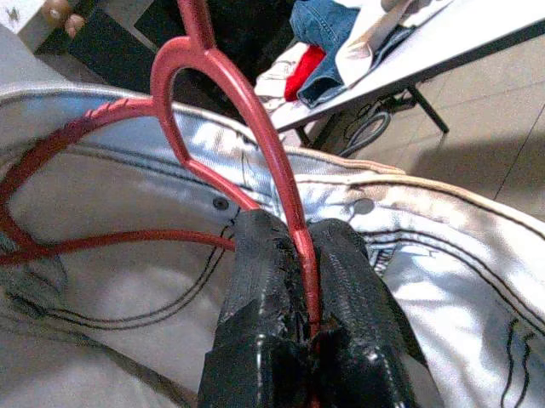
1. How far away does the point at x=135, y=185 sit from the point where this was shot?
Around 0.153 meters.
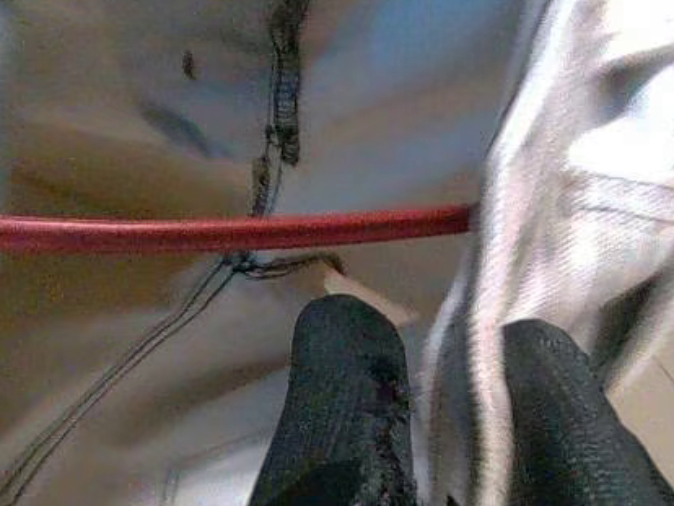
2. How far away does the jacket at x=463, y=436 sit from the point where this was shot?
Around 0.074 meters.
